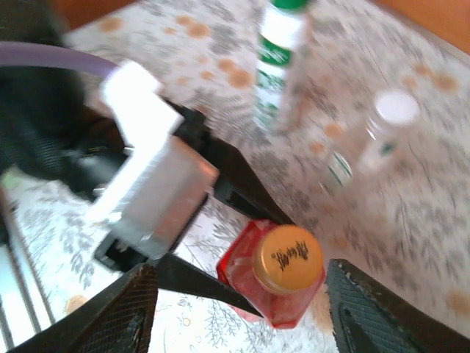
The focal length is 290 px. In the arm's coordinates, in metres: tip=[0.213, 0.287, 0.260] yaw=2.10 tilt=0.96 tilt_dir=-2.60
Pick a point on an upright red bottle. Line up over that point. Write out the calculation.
Upright red bottle: pixel (246, 276)
Going straight down, the gripper lands at: (244, 298)
Error right in the picture ≈ 0.003 m
Error up in the picture ≈ 0.012 m
Picture right, in the arm's axes = (cos(yaw), sin(yaw)) = (cos(2.10), sin(2.10)) = (-0.505, 0.863)
Picture up, in the arm's axes = (-sin(yaw), cos(yaw)) = (-0.863, -0.505)
Move = error right × picture right + error up × picture up = 0.003 × (-0.505, 0.863) + 0.012 × (-0.863, -0.505) = (-0.012, -0.003) m
New position = tip + move = (0.213, 0.287) + (-0.012, -0.003) = (0.201, 0.284) m
Length of the move = √((-0.012)² + (-0.003)²) = 0.012 m
Lined up before the move (within 0.02 m)? 0.012 < 0.02, so yes
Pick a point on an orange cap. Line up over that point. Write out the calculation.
Orange cap: pixel (288, 257)
Going straight down, the gripper lands at: (244, 298)
Error right in the picture ≈ 0.021 m
Error up in the picture ≈ 0.012 m
Picture right, in the arm's axes = (cos(yaw), sin(yaw)) = (cos(2.10), sin(2.10)) = (-0.505, 0.863)
Picture up, in the arm's axes = (-sin(yaw), cos(yaw)) = (-0.863, -0.505)
Move = error right × picture right + error up × picture up = 0.021 × (-0.505, 0.863) + 0.012 × (-0.863, -0.505) = (-0.021, 0.012) m
New position = tip + move = (0.213, 0.287) + (-0.021, 0.012) = (0.192, 0.299) m
Length of the move = √((-0.021)² + 0.012²) = 0.024 m
Lined up before the move (within 0.02 m)? 0.024 ≥ 0.02, so no
